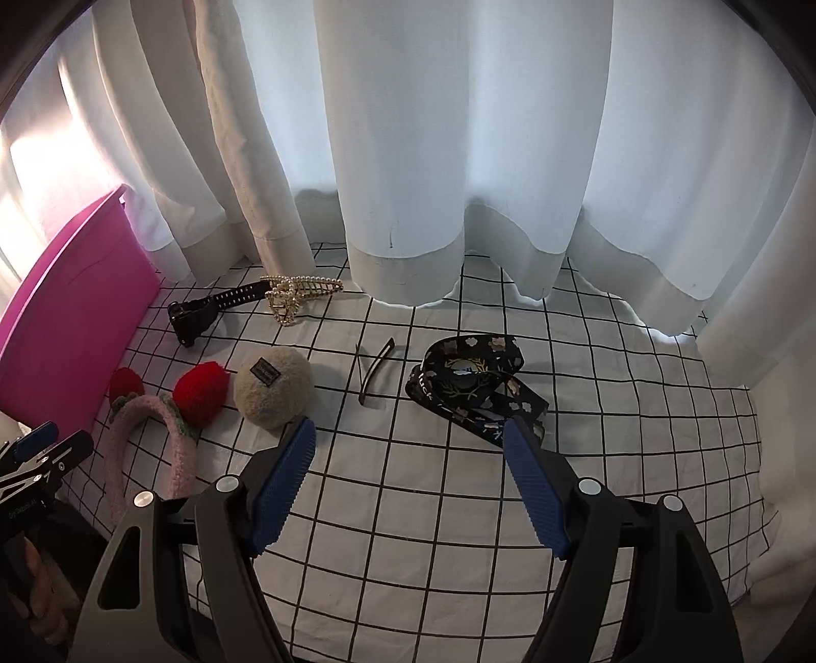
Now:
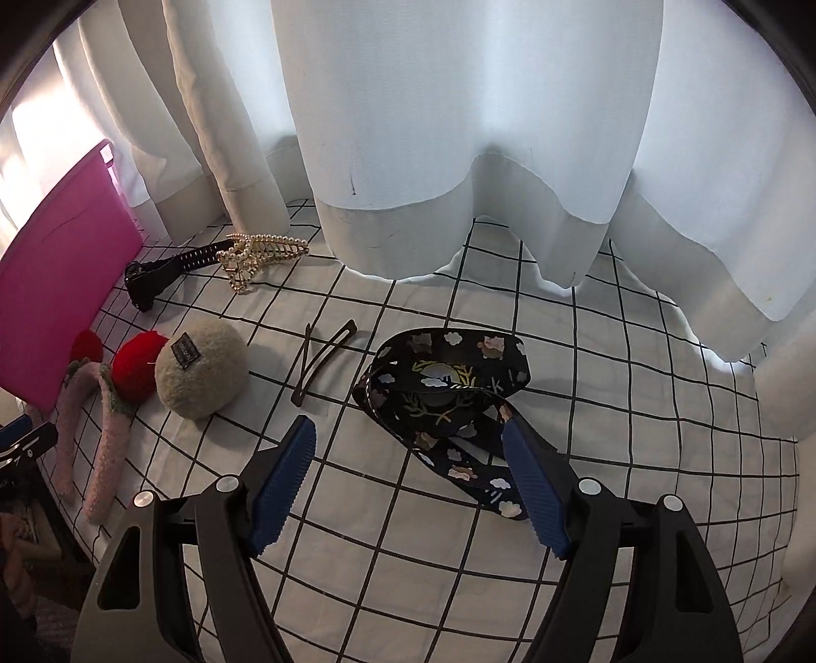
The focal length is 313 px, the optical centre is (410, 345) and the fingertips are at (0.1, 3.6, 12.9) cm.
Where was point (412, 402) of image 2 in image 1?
[449, 388]
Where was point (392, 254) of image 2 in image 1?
[414, 288]
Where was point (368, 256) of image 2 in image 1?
[396, 291]
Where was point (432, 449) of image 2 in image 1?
[467, 417]
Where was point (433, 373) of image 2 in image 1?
[459, 366]
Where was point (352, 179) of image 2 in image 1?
[390, 236]
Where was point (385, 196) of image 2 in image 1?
[412, 247]
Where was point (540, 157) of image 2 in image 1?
[513, 205]
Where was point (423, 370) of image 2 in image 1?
[452, 365]
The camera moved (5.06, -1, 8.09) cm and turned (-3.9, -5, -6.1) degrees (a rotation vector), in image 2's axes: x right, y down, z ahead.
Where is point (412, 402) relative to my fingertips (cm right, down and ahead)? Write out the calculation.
In image 1: (449, 388)
Lens distortion: small
Without the rotation = (449, 388) rotated by (3.9, 5, 6.1) degrees = (473, 372)
Disparity in x = 473 - 412 = 61 px
Pixels from centre = 473 - 410 = 63 px
Depth = (focal length · move right - pixels from centre · move ahead) / disparity = (313 · 5.06 - 63 · 8.09) / 61 = (1583.78 - 509.67) / 61 = 1074.11 / 61 = 17.6 cm
Right of the camera = (x - centre x) · depth / focal length = (412 - 410) · 17.6 / 313 = 0.1 cm
Down from the camera = (y - centre y) · depth / focal length = (402 - 345) · 17.6 / 313 = 3.2 cm
Offset = (right, down, depth) - fingertips = (0.1, 3.2, 17.6) - (0.1, 3.6, 12.9) = (0.0, -0.4, 4.7) cm
Between the fingers? no
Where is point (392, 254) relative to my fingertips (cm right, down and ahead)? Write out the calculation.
In image 1: (414, 288)
Lens distortion: small
Without the rotation = (414, 288) rotated by (3.9, 5, 6.1) degrees = (449, 268)
Disparity in x = 449 - 392 = 57 px
Pixels from centre = 449 - 410 = 39 px
Depth = (focal length · move right - pixels from centre · move ahead) / disparity = (313 · 5.06 - 39 · 8.09) / 57 = (1583.78 - 315.51) / 57 = 1268.27 / 57 = 22.3 cm
Right of the camera ≈ -1.2 cm
Down from the camera ≈ -6.7 cm
Offset = (right, down, depth) - fingertips = (-1.2, -6.7, 22.3) - (0.1, 3.6, 12.9) = (-1.3, -10.3, 9.4) cm
Between the fingers? no
